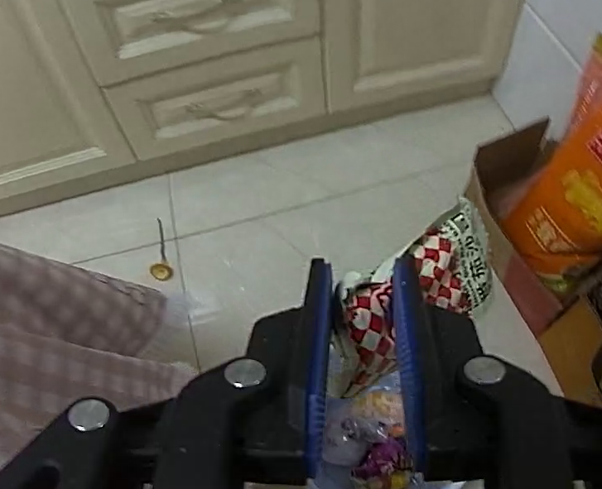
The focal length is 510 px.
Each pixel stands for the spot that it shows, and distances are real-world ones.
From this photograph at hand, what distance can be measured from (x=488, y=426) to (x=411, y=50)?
3.111 ft

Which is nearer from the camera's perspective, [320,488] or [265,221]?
[320,488]

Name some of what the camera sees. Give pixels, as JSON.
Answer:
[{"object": "red-checked sauce packet", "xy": [449, 270]}]

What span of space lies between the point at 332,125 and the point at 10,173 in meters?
0.704

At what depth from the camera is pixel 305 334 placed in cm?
9.1

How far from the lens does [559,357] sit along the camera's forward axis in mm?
765

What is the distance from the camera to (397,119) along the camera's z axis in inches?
43.36

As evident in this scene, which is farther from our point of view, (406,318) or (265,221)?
(265,221)

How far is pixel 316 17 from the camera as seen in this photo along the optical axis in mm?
792

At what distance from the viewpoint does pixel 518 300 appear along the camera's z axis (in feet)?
2.797

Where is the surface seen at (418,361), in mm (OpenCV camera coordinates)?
(20, 21, 85)

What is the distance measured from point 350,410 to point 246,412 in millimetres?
749

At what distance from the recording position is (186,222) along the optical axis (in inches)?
40.55

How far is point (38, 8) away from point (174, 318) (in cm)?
51.5

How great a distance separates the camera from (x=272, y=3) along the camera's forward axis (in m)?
0.747

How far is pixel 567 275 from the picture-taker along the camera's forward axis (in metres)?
0.794

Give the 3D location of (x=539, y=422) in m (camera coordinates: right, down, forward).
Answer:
(0.033, 0.027, 0.065)

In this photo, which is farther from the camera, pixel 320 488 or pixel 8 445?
pixel 320 488
